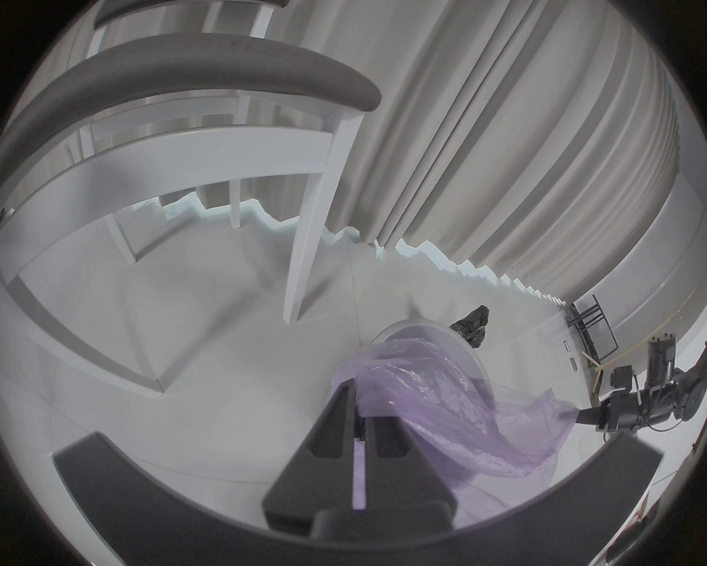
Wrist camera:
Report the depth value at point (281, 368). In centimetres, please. 36.7
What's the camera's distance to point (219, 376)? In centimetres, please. 30.7
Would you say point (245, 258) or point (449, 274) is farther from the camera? point (449, 274)
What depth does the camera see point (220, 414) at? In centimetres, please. 26.7
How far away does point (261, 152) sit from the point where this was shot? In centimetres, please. 11.8
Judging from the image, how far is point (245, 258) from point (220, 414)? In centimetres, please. 39.1
